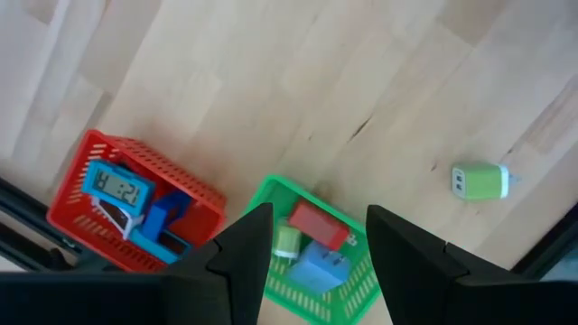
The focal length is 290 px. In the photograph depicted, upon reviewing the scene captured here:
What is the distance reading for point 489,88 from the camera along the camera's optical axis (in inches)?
11.29

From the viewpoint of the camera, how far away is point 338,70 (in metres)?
0.29

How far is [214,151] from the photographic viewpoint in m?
0.32

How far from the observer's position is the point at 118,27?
0.30 m

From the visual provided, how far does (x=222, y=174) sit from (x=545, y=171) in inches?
13.40

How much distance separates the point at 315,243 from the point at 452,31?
24.5 centimetres

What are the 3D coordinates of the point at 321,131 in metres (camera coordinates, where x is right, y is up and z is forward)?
(0.032, 0.036, 0.308)

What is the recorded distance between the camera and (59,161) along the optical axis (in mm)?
336

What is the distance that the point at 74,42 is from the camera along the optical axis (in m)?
0.31

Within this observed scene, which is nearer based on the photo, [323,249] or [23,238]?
[323,249]

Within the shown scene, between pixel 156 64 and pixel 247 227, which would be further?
pixel 156 64

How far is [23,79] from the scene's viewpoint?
1.047 feet

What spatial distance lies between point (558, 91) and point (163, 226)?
40.5 centimetres

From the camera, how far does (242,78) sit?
11.90 inches

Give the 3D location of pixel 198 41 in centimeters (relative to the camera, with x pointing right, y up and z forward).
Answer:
(-9.6, 12.7, 29.8)

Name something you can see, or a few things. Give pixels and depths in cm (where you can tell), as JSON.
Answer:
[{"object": "blue clock", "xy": [117, 188], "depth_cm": 28.3}, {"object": "red tray", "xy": [181, 194]}]

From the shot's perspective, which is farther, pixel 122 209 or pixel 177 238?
pixel 177 238

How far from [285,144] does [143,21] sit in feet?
0.64
